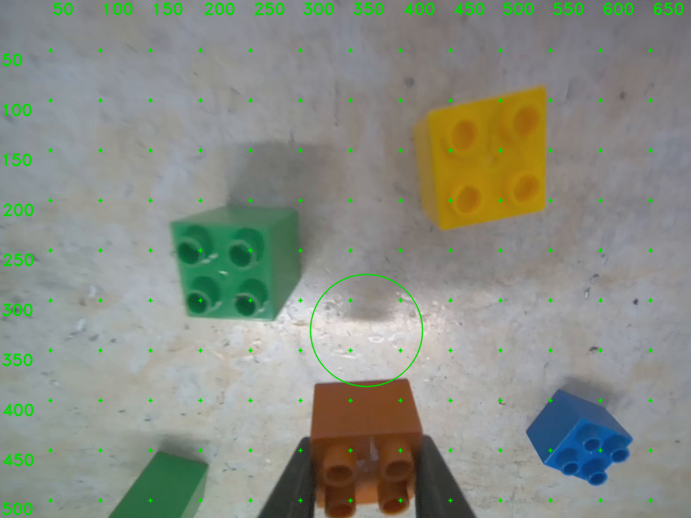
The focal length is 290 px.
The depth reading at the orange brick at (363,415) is 82 millimeters.
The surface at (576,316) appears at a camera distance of 132 millimeters.
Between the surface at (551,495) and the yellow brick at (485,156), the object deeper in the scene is the surface at (551,495).
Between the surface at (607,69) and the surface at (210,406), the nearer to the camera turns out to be the surface at (607,69).
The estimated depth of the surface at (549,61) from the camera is 106 millimeters.
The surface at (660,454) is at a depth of 150 millimeters.
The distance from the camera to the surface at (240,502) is 189 millimeters.
